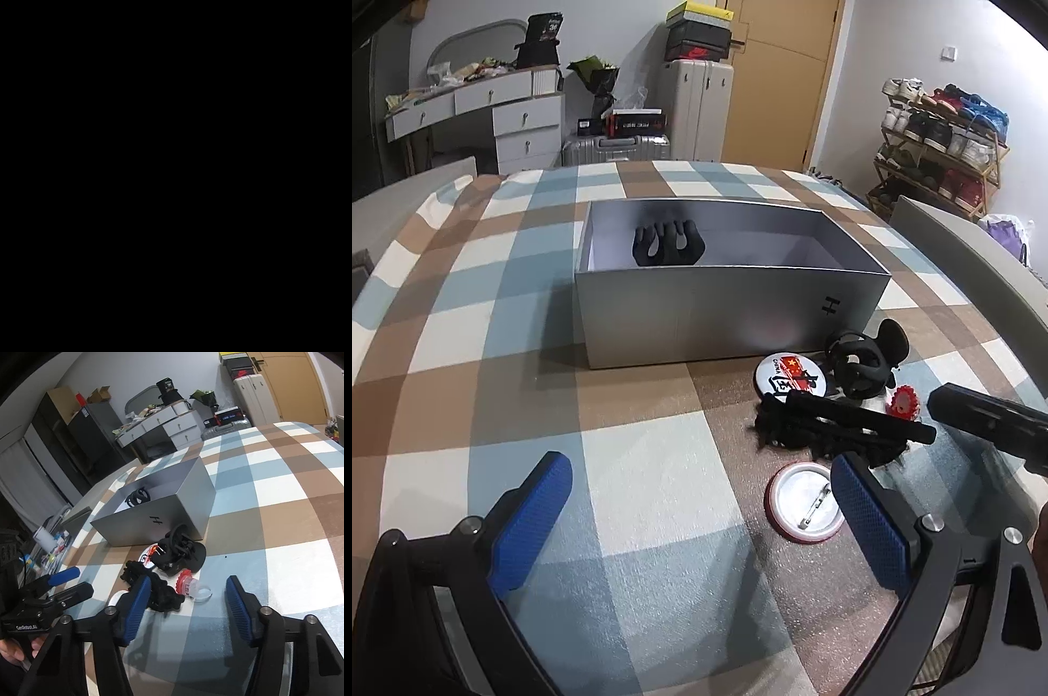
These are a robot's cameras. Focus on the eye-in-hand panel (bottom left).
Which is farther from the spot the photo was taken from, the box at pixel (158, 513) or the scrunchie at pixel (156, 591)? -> the box
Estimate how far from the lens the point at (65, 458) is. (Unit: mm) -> 2202mm
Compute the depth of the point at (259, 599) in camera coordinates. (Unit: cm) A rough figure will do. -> 10cm
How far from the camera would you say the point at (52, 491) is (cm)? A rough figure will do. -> 272cm
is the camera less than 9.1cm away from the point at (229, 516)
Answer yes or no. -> no
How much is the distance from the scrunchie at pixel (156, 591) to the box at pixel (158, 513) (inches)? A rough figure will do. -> 3in
